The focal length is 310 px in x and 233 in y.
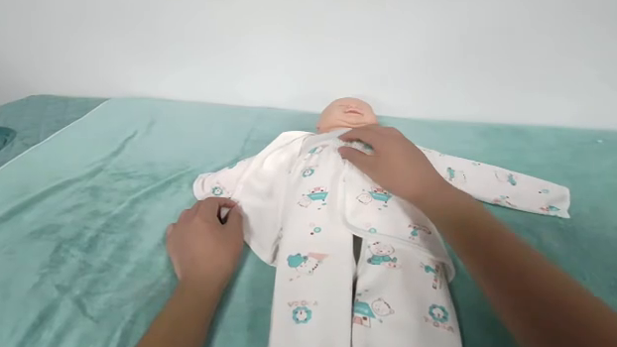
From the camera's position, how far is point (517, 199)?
430 mm

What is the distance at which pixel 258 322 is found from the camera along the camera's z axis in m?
0.371

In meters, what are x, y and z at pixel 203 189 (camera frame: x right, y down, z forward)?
(-0.151, 0.027, 0.468)

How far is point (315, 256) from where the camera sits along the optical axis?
1.112 feet

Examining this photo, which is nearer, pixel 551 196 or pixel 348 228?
pixel 348 228

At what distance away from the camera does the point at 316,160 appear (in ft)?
1.333

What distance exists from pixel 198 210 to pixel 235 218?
53 millimetres

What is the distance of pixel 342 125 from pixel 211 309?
1.085ft

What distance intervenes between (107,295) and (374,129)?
385 mm

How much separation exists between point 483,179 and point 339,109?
9.29 inches

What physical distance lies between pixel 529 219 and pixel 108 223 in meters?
0.545

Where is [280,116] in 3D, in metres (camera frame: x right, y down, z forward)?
(-0.059, -0.157, 0.641)

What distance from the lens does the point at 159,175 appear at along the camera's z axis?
20.35 inches

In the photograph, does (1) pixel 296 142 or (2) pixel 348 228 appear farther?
(1) pixel 296 142

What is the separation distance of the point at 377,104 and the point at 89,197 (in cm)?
58.4

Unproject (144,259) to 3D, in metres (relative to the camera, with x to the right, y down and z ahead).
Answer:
(-0.195, 0.129, 0.412)

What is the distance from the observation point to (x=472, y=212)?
0.919ft

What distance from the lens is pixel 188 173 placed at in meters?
0.516

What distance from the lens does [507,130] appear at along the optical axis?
0.601 m

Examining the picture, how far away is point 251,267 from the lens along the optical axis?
40.3 centimetres
